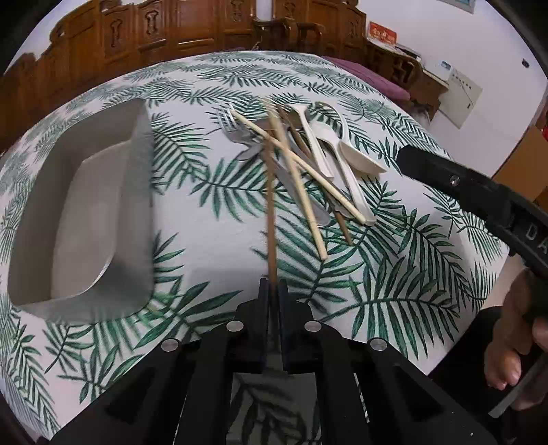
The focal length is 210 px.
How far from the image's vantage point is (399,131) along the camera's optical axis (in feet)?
0.922

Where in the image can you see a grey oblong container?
(82,219)

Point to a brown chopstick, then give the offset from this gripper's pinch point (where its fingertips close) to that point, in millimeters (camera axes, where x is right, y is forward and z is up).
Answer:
(271,212), offset (-2, 28, 50)

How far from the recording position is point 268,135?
0.193m

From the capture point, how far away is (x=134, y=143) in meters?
0.125

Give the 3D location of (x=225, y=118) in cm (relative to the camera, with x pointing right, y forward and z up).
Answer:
(-5.9, 22.8, 14.1)

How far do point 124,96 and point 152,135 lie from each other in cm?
25.7

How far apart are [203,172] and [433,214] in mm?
247

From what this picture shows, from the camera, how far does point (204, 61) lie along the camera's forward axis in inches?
15.35

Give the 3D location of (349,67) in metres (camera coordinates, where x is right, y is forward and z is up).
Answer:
(0.412, 0.825, 0.896)

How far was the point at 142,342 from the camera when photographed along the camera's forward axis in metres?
0.102

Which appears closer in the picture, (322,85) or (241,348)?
(241,348)

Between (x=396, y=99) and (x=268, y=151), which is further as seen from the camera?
(x=396, y=99)

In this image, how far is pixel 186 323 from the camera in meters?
0.114

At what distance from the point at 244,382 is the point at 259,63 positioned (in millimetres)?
581

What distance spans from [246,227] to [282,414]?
131 millimetres

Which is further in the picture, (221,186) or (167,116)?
(167,116)

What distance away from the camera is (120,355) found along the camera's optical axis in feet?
0.307

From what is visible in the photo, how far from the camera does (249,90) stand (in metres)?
0.283

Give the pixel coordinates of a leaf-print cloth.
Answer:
[212,267]
